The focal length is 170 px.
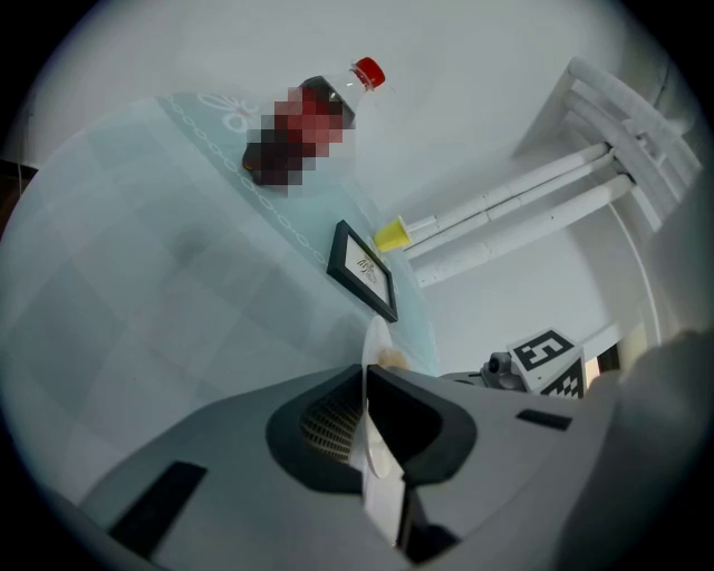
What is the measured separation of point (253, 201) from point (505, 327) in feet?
3.069

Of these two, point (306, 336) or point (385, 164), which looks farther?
point (385, 164)

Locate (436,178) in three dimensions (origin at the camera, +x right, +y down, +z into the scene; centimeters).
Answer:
(40.9, -56.3, 75.2)

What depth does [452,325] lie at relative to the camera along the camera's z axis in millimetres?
733

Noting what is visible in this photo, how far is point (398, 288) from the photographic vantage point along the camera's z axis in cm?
40.2

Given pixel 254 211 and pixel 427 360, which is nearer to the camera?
pixel 254 211

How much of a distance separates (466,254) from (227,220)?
2.282ft

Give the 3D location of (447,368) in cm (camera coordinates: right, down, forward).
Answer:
(43.6, 40.3, 72.1)

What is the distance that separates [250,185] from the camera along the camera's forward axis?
14.0 centimetres

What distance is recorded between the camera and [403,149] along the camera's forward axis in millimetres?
583

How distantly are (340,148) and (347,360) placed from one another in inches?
27.50

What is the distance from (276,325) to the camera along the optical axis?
115 mm

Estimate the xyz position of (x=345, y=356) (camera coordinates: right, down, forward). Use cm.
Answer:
(-1.3, 7.0, 16.1)

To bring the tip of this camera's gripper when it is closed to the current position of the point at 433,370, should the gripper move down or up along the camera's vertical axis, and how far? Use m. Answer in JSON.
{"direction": "down", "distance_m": 0.165}

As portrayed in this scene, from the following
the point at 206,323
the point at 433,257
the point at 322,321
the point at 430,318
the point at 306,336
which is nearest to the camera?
the point at 206,323

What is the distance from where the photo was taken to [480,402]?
0.171 ft

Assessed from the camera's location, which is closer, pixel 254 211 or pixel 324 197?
pixel 254 211

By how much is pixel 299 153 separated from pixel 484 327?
88.0cm

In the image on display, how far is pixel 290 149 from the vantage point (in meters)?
0.123

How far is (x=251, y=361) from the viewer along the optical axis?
9.0cm

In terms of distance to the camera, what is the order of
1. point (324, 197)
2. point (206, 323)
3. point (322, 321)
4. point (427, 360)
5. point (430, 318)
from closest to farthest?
point (206, 323) → point (322, 321) → point (324, 197) → point (427, 360) → point (430, 318)

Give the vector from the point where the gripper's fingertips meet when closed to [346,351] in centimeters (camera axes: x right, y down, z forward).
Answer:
(-2.0, 1.4, 5.5)

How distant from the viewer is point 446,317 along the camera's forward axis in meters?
0.748

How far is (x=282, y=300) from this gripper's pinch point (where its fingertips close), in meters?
0.083

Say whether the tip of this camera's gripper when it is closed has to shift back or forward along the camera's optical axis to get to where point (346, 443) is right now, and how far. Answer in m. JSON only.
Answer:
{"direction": "back", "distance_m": 0.032}

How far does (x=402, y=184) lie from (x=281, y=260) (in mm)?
830

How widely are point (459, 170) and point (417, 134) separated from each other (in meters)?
0.346
